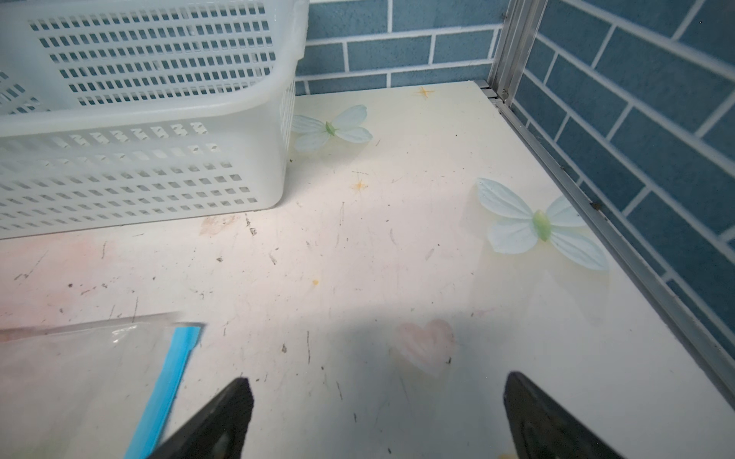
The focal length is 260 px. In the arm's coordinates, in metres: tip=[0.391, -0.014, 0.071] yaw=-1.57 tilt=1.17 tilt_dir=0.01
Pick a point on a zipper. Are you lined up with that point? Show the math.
Zipper: at (175, 378)
Where the gripper would land, going straight down: (376, 416)
Error right in the picture ≈ -0.119 m
Error up in the picture ≈ 0.020 m
Picture right, in the arm's axes = (cos(yaw), sin(yaw)) = (cos(-1.57), sin(-1.57)) = (0.001, -1.000)
Picture up, in the arm's axes = (-sin(yaw), cos(yaw)) = (1.000, 0.001)
Move = error right * picture right + error up * picture up = -0.119 * (0.001, -1.000) + 0.020 * (1.000, 0.001) = (0.020, 0.119) m
Goal = tip + move = (0.391, -0.014) + (0.020, 0.119) = (0.411, 0.105) m
Distance to move = sqrt(0.020^2 + 0.119^2) = 0.121 m
Lined up (within 0.02 m)? 0.121 >= 0.02, so no
